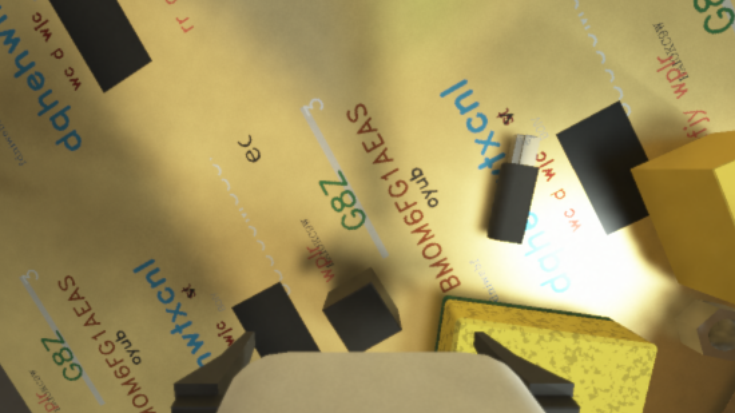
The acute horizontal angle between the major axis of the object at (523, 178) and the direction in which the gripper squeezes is 81 deg.
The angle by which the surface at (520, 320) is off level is 89 deg.
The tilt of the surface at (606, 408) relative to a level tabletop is 0 deg.
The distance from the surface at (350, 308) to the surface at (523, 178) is 11 cm.
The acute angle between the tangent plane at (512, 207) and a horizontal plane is 2 deg.
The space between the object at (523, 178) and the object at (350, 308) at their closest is 6 cm.
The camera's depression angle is 84 deg.
